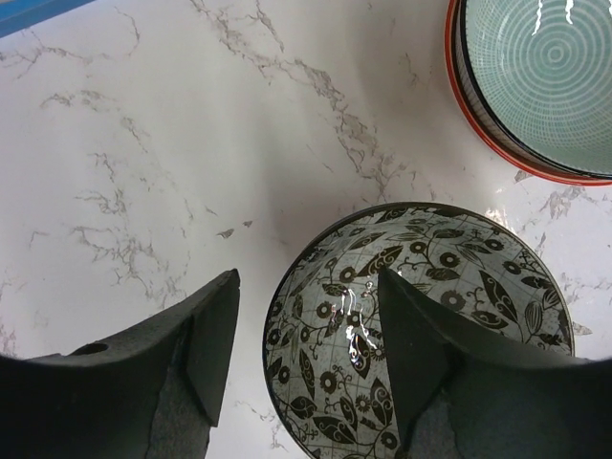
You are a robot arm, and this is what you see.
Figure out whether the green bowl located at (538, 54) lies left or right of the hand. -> right
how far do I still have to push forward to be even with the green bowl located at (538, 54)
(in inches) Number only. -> 3.6
